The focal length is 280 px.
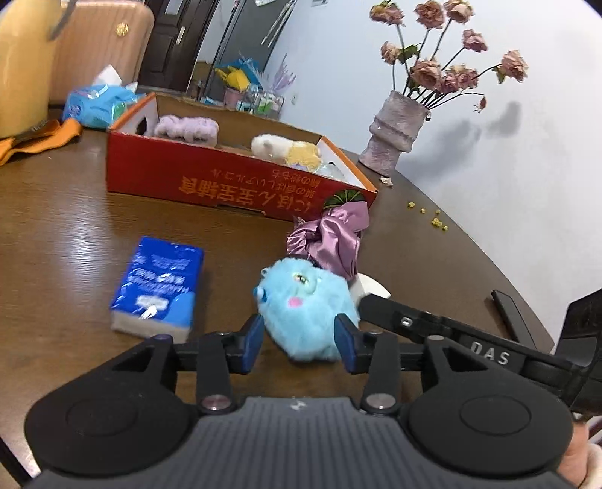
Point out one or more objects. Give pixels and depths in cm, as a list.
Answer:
- red cardboard box [226, 181]: 28.5 cm
- fluffy blue plush toy [307, 309]: 17.6 cm
- blue tissue pack [160, 286]: 16.6 cm
- purple satin scrunchie [331, 235]: 26.5 cm
- white-and-yellow plush [286, 149]: 44.0 cm
- lilac headband [186, 128]: 37.1 cm

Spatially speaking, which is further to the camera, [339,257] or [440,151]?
[440,151]

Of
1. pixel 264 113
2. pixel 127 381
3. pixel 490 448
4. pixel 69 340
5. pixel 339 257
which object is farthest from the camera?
pixel 264 113

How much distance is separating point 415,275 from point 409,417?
350mm

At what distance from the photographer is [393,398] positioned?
0.199ft

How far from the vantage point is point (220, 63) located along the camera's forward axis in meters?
2.39

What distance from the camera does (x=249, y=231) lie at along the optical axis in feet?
0.98

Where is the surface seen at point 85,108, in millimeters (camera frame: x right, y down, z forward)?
(-348, -232, 312)

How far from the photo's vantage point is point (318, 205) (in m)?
0.34

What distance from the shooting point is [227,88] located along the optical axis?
2445 mm

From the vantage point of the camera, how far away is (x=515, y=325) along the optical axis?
1.188ft

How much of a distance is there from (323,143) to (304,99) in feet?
4.80

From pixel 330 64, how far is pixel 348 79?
29.2cm

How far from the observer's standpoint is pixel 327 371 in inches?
7.82

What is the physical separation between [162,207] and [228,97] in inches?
106.60

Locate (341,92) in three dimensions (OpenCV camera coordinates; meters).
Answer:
(0.221, -0.860, 1.339)

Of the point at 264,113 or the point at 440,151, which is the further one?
the point at 264,113

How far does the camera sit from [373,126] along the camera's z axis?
0.72 metres
